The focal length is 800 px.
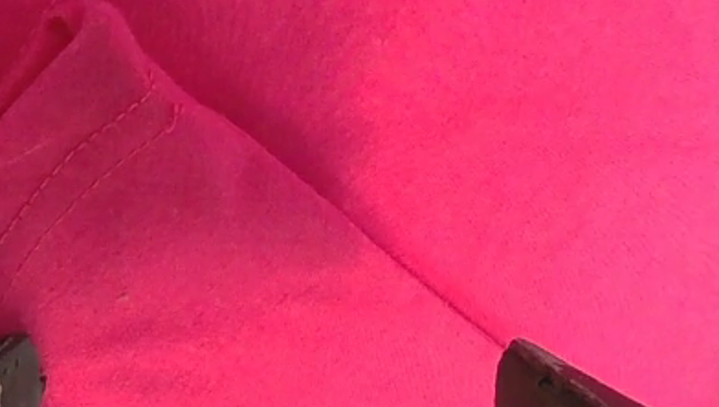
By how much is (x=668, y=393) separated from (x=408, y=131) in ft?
0.572

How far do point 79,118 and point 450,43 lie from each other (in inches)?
3.25

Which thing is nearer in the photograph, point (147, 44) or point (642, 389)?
point (147, 44)

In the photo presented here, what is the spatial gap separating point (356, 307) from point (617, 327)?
0.112 meters

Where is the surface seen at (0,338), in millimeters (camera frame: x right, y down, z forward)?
(-66, 25, 137)

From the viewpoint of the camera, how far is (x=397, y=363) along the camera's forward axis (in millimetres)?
197

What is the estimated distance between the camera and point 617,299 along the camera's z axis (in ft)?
0.828

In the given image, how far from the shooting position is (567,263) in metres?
0.231

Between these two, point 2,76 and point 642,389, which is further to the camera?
point 642,389

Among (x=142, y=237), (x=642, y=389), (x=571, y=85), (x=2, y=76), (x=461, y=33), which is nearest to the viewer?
(x=2, y=76)

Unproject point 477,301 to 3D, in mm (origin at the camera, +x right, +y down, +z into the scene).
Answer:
(30, 26, 213)

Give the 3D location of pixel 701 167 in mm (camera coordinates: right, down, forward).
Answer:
(100, -10, 250)

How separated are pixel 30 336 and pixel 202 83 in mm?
57

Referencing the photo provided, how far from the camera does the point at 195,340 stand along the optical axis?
0.162 meters

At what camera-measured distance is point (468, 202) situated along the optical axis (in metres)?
0.199

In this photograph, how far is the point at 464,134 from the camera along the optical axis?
7.46 inches

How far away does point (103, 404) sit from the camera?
15.6 cm

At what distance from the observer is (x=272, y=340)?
173mm

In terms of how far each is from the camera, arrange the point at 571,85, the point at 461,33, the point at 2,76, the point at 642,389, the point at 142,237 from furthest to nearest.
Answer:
the point at 642,389 > the point at 571,85 > the point at 461,33 > the point at 142,237 > the point at 2,76

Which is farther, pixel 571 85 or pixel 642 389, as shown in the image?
pixel 642 389

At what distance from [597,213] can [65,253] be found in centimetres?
14.9

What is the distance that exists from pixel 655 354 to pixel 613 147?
9.2 cm

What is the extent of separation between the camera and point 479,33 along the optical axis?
0.182m
